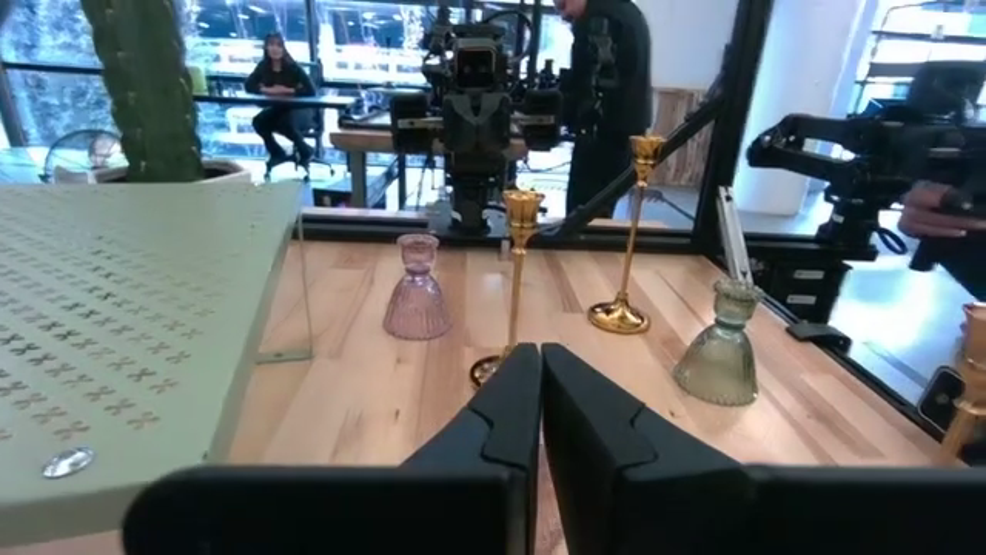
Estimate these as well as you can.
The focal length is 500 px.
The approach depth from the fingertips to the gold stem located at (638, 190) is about 16.6in.
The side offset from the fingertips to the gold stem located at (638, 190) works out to 5.3in right.
